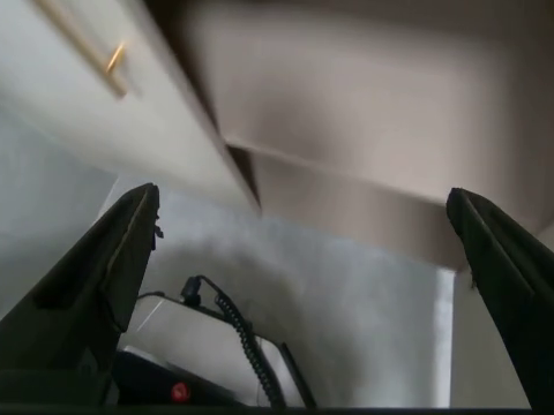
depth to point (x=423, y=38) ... 498 millimeters.
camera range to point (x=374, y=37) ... 510 millimeters.
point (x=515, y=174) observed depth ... 415 millimeters.
